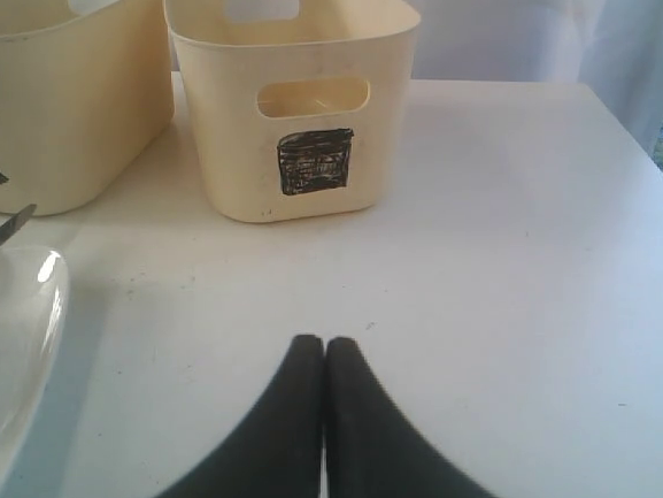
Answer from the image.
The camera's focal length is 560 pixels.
Input: Based on this photo, what's the distance between the square bin seen at (290,97) and point (409,320)? [millimeters] A rough figure will do. Format: JSON
Output: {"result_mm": 342}
Input: Where along the depth axis is point (279,46), counting from the camera? [millimeters] A rough figure will do. Format: JSON
Output: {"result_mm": 352}
Input: Tell me the distance between the camera and point (25,388). [millimeters] A rough figure will do. Format: JSON
Output: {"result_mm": 321}
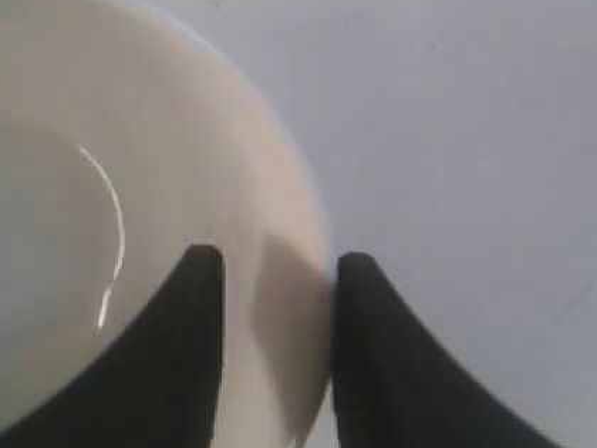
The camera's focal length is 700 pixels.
Input: Based on this photo, what's the distance between point (596,41) and point (100,251)? [millimeters] A rough figure will do. Format: JSON
Output: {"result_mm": 118}
Input: Where along the depth axis is point (100,251), counting from the camera? [millimeters] A rough figure will do. Format: JSON
Output: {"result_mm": 148}
Input: Tell me the distance between the camera and point (596,41). [millimeters] A rough figure will do. Format: JSON
Output: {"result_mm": 156}
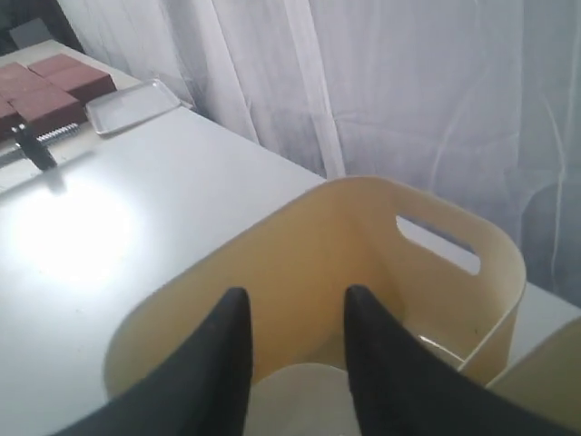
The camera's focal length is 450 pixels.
Input: Based on this photo, what's the distance between point (425,338) and the flat tray seen at (132,108)? [millimeters] A rough figure will do. Format: JSON
Output: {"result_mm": 836}
Input: Where along the depth axis is the flat tray seen at (132,108), counting from the camera? [millimeters] A rough figure will do. Format: JSON
Output: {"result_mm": 999}
Input: Tell me the distance between the camera and point (270,173). [millimeters] A rough figure will do. Format: JSON
Output: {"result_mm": 642}
